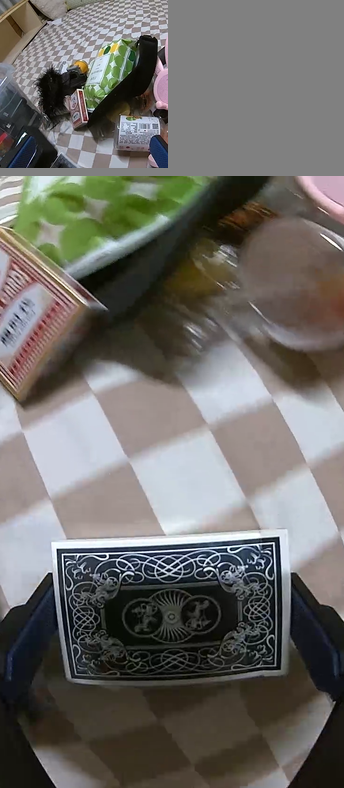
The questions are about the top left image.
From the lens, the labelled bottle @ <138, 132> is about 20.8 cm away.
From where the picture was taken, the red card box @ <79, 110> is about 32.5 cm away.
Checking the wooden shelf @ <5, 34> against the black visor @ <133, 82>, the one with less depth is the black visor.
